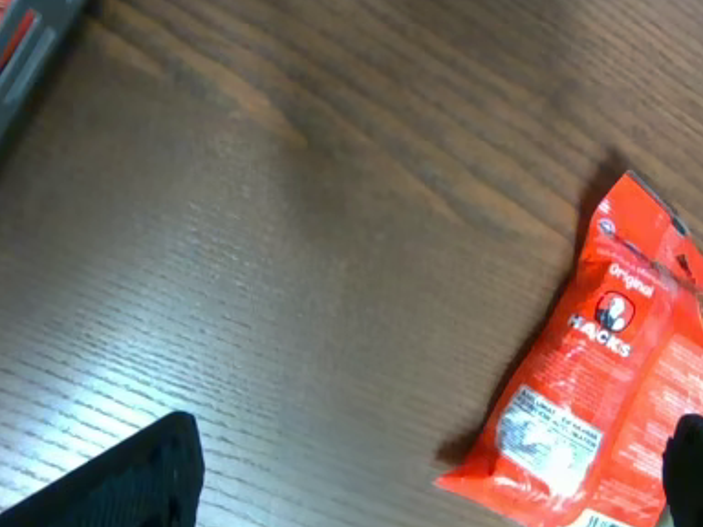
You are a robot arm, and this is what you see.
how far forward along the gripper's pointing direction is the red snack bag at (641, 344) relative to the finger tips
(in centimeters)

About 14.5 centimeters along the axis.

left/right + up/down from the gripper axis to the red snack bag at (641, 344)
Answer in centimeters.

Shift 9.5 centimeters to the right and 8.7 centimeters down.

